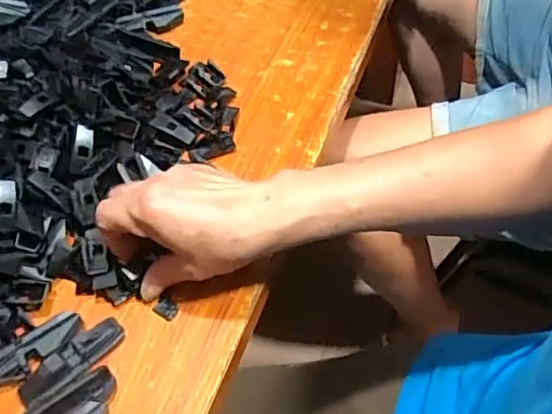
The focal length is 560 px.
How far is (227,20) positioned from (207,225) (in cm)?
34.4

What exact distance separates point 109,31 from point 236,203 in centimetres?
32.3

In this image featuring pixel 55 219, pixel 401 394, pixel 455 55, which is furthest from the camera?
pixel 455 55

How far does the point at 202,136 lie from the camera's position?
52.1 cm

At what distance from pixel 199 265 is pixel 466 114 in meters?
0.390

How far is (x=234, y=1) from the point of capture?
2.139 ft

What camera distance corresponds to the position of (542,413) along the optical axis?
273 mm

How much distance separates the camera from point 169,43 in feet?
1.972

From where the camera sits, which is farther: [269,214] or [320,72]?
[320,72]

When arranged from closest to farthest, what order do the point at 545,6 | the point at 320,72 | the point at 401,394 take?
the point at 401,394, the point at 320,72, the point at 545,6

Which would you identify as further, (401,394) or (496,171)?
(401,394)

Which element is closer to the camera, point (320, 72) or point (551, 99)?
point (320, 72)

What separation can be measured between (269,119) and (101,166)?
0.522 ft

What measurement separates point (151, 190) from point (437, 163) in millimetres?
191

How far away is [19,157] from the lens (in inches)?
18.73

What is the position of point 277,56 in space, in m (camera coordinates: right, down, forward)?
(0.002, -0.157, 0.590)

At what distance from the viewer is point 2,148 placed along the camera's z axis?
0.479 metres

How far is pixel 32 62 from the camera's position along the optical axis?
541 mm

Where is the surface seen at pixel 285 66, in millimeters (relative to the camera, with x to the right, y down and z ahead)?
(11, -145, 579)

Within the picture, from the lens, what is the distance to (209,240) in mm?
366

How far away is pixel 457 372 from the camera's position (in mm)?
489

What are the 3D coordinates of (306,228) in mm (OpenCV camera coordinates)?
(20, 14, 365)

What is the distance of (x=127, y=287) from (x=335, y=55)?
32.2cm
